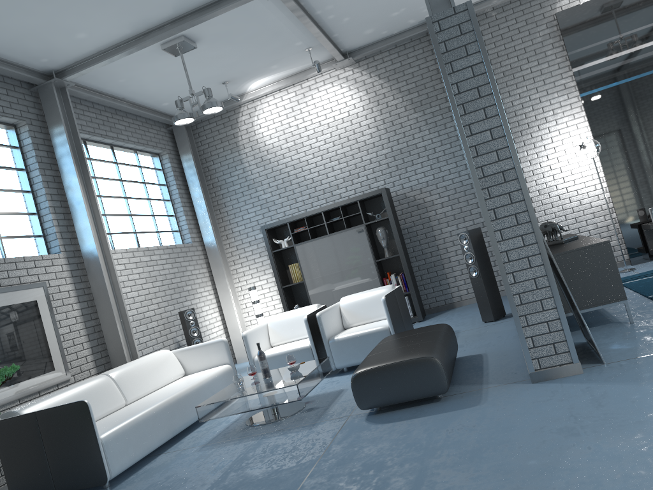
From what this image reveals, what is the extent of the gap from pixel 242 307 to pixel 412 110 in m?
4.07

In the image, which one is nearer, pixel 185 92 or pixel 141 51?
pixel 141 51

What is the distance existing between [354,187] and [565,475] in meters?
6.49

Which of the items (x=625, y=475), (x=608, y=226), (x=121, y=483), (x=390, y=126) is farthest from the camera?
(x=390, y=126)

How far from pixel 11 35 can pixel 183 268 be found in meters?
3.87

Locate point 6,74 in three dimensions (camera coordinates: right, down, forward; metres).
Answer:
(-3.29, -1.75, 5.80)

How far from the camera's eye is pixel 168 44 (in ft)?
20.8

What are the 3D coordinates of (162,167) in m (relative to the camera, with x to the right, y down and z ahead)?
(-2.56, -1.21, 8.85)

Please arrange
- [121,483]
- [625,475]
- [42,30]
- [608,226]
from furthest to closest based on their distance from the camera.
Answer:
1. [608,226]
2. [42,30]
3. [121,483]
4. [625,475]

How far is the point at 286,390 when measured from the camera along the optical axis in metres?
4.76

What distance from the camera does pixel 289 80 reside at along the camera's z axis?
852 cm

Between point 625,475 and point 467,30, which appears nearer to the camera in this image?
point 625,475

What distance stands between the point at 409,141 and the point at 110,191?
424 centimetres

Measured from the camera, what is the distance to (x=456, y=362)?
483 centimetres

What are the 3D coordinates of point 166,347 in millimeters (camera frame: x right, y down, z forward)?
(-2090, 1334, 7371)

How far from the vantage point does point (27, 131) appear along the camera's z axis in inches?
241

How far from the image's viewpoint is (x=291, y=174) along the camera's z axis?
8.80m

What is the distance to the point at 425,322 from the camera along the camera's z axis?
25.0 ft

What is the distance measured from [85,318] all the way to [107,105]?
2.89 metres

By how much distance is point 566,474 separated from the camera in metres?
2.33

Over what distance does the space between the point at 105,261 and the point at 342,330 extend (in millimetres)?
2777

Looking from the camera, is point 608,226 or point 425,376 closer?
point 425,376

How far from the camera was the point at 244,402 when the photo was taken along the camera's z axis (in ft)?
15.6
